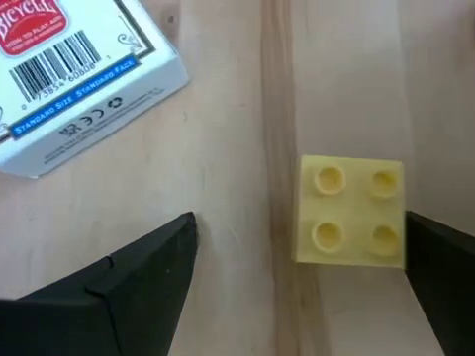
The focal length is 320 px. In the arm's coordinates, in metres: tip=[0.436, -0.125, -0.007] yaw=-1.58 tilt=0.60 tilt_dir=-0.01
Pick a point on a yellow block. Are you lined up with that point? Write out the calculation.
Yellow block: pixel (348, 210)
Where the gripper would land if lowered straight down: (304, 232)
Gap right in the picture ≈ 0.011 m
Gap up in the picture ≈ 0.005 m
Picture right, in the arm's axes = (cos(yaw), sin(yaw)) = (cos(-1.58), sin(-1.58)) = (-0.009, -1.000)
Picture up, in the arm's axes = (-sin(yaw), cos(yaw)) = (1.000, -0.009)
Move = gap right * picture right + gap up * picture up = 0.011 * (-0.009, -1.000) + 0.005 * (1.000, -0.009) = (0.005, -0.011) m
Goal = tip + move = (0.436, -0.125) + (0.005, -0.011) = (0.441, -0.136) m
Length of the move = sqrt(0.005^2 + (-0.011)^2) = 0.012 m
Lined up (within 0.02 m)? 0.012 < 0.02, so yes
